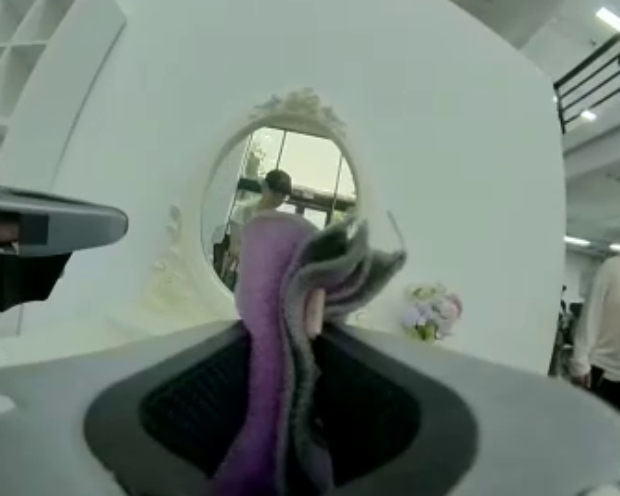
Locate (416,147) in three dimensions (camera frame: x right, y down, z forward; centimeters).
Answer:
(35.2, -31.2, 84.3)

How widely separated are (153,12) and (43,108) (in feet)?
2.070

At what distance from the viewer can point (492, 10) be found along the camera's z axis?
10.130 feet

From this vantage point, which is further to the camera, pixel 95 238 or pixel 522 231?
pixel 522 231

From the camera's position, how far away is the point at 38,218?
4.61 inches

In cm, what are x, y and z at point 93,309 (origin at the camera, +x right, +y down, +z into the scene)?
(-70.1, 23.7, 79.6)

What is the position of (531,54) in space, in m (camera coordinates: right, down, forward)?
(3.484, -2.678, 3.013)

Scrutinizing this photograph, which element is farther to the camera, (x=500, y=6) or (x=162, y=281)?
(x=500, y=6)

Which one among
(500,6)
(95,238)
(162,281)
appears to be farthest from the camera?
(500,6)

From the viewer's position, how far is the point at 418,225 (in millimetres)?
830

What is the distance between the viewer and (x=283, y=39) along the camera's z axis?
83.7 centimetres

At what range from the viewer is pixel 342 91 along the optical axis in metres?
0.842

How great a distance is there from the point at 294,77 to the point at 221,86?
0.259 metres

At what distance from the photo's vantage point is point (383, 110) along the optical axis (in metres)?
0.844

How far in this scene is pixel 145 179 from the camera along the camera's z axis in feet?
2.677

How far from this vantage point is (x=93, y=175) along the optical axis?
804mm

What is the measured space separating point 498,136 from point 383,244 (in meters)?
0.606

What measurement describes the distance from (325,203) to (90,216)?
0.732 meters

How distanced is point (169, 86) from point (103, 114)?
0.290 m

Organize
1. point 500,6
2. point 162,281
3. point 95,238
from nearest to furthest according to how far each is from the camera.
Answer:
point 95,238, point 162,281, point 500,6

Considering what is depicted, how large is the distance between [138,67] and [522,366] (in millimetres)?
1749

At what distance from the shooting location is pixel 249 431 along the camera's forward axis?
10.3 cm

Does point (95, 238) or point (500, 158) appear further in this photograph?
point (500, 158)
